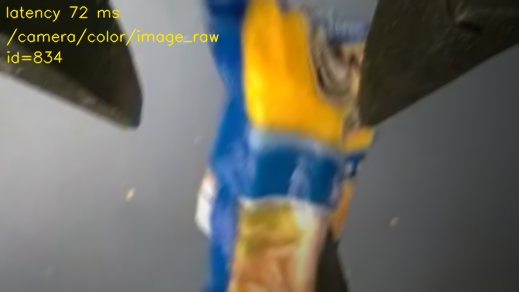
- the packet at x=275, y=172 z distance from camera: 11.7 centimeters.
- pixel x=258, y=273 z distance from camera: 12.4 centimeters.
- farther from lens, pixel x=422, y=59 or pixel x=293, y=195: Pixel x=293, y=195.
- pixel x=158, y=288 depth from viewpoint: 32.7 centimeters.
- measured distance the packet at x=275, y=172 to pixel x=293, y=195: 0.9 centimeters.
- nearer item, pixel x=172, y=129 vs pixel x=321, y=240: Pixel x=321, y=240.
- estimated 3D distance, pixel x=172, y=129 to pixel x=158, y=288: 14.3 centimeters.
